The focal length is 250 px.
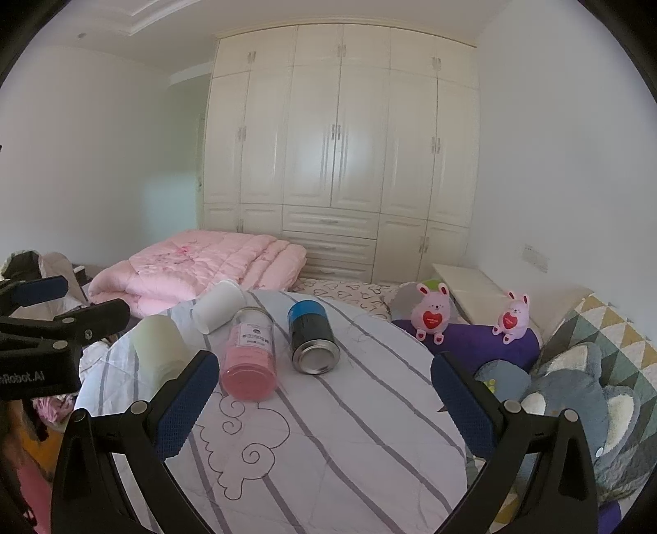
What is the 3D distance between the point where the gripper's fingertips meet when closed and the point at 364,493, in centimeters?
18.0

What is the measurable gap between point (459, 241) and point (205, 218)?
233.7 cm

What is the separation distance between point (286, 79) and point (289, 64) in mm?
169

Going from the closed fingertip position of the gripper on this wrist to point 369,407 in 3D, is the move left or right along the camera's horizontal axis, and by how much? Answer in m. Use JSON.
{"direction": "right", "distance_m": 0.058}

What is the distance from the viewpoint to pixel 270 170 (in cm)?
197.6

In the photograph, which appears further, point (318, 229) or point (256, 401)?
point (318, 229)

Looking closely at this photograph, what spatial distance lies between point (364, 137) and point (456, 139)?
792 millimetres

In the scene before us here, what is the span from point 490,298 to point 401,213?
3.408 feet

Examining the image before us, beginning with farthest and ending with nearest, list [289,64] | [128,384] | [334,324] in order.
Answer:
[289,64] > [334,324] > [128,384]

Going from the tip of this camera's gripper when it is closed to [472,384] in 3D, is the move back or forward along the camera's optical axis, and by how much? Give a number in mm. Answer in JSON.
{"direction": "back", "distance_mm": 53}

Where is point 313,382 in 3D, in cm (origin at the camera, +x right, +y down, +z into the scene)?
(-1.3, 13.9, 33.1)

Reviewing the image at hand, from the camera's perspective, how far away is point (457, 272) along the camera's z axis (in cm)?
159.9

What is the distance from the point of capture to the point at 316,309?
0.402 m

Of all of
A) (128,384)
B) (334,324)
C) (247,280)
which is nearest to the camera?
(128,384)

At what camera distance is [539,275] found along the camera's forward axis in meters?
0.963

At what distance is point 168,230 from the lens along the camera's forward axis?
2.770 m

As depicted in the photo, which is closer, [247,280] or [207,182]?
[247,280]

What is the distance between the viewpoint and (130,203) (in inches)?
81.79

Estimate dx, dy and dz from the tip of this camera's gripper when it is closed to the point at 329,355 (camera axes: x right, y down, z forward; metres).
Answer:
(0.007, 0.065, 0.206)

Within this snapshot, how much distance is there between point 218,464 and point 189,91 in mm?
3976

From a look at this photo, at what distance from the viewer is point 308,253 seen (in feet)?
7.178

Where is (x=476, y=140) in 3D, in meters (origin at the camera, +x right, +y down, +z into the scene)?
(1.293, -1.197, 1.615)

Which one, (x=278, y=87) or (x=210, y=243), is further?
(x=278, y=87)

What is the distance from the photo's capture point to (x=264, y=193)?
6.728 ft

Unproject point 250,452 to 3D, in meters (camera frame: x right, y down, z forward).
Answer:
(-0.078, 0.182, 0.218)

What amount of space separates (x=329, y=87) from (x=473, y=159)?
4.399ft

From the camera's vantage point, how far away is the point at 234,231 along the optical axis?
7.210 feet
